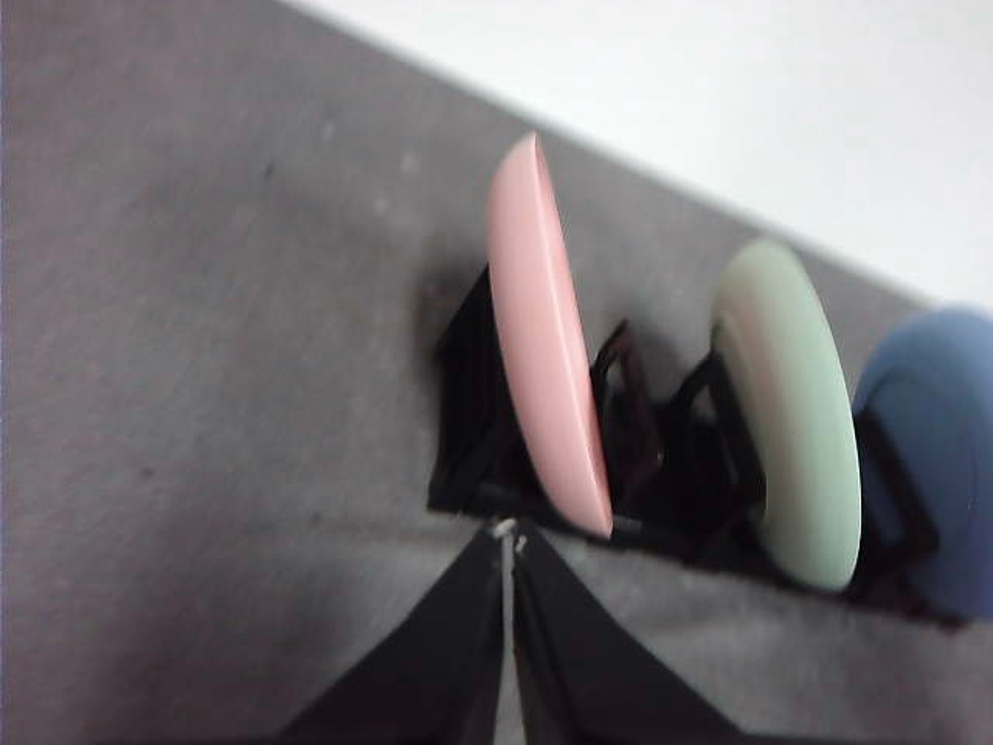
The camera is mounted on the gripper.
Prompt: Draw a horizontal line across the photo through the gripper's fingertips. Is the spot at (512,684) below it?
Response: yes

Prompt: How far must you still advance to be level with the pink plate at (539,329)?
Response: ~14.6 centimeters

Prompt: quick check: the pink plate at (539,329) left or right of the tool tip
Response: right

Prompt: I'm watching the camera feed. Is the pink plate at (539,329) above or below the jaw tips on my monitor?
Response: above

